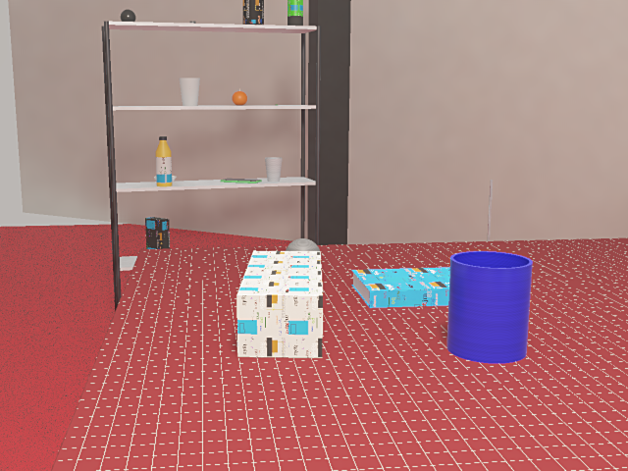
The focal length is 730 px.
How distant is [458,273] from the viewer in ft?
2.54

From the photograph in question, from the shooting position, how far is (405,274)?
105.1 centimetres

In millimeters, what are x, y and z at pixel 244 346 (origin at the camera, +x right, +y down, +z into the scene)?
(-74, 119, 773)

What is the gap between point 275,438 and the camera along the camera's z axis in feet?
1.95

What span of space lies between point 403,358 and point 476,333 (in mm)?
80

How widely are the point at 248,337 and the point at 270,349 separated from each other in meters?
0.03

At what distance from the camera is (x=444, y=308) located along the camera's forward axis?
37.95 inches

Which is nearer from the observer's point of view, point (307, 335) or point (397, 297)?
point (307, 335)

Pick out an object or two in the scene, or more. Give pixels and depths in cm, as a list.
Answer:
- mug [489, 306]: 75.7 cm
- book [402, 287]: 98.1 cm
- box [281, 306]: 76.5 cm

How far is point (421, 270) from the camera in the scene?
107.6 centimetres

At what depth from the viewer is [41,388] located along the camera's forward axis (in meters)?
2.35

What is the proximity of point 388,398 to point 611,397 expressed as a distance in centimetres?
20.7

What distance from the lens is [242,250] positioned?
1312 millimetres

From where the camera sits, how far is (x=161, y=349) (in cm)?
79.5

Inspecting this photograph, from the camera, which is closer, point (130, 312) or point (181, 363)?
point (181, 363)

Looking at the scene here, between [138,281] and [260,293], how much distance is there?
1.268ft

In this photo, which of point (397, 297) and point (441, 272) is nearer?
point (397, 297)

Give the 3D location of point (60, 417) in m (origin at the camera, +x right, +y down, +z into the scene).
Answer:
(-0.754, 0.542, 2.133)
